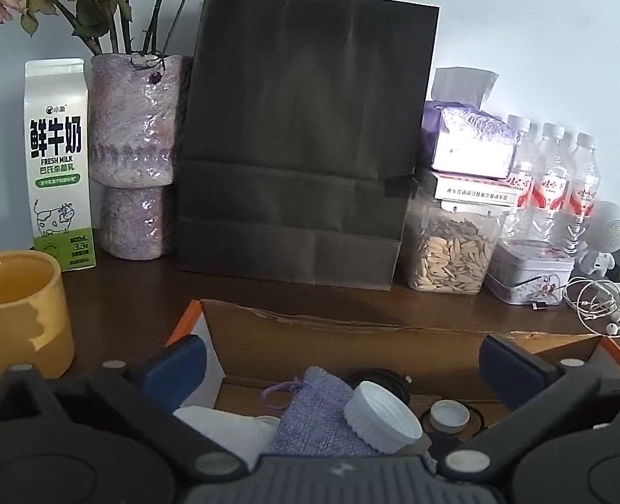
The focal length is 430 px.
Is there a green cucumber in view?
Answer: Nope
Can the camera see the yellow mug right now?
Answer: Yep
From this vantage point, how far off is the surface at <436, 170>?
Answer: 43.0 centimetres
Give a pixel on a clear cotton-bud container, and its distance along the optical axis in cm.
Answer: Clear cotton-bud container not found
What's the distance to the lilac pouch at <312, 406> from the camera position?
Answer: 19.3 centimetres
Locate a seed jar and estimate the distance from the camera (cm).
Answer: <448, 251>, 48.2 centimetres
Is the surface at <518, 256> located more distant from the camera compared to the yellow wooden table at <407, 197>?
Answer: No yellow wooden table visible
Give the pixel coordinates of a small cap.
Answer: <448, 415>
